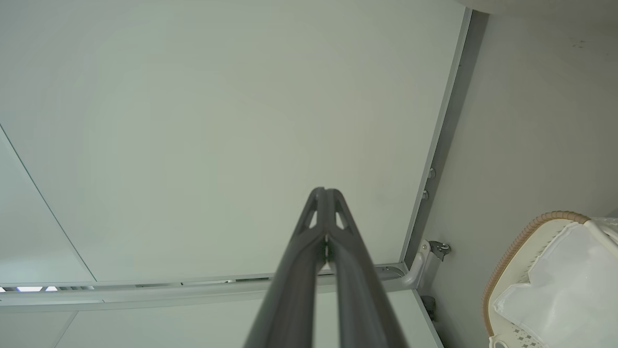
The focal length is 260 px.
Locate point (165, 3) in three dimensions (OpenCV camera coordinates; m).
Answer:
(-0.308, -0.365, 0.545)

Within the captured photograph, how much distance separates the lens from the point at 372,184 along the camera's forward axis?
80.3 centimetres

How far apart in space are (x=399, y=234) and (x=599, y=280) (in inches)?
23.42

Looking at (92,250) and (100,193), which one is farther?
(92,250)

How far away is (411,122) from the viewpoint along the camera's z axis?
703 mm

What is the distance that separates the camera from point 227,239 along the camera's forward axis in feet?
2.87

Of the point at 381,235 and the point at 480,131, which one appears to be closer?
the point at 480,131

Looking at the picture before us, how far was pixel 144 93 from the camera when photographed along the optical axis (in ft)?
2.06

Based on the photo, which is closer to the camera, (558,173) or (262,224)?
(558,173)

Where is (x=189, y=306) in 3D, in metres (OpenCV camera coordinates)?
(-0.385, 0.429, 0.834)

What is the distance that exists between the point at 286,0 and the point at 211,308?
2.936ft

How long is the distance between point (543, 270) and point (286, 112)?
609 millimetres

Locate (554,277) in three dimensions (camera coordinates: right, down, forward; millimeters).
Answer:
(393, 167, 384)

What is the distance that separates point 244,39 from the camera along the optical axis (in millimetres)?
587

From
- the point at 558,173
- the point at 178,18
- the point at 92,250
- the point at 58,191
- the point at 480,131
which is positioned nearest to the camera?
the point at 558,173

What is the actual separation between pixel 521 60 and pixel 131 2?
2.751ft

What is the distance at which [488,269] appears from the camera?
0.63 m

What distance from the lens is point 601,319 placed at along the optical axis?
334 mm

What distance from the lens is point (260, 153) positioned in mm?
730

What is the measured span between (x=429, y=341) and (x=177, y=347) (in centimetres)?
73.0

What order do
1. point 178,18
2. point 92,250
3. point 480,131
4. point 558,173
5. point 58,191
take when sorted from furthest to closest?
point 92,250
point 58,191
point 480,131
point 178,18
point 558,173

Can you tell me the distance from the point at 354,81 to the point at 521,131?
0.39 m

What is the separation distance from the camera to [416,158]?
761 mm
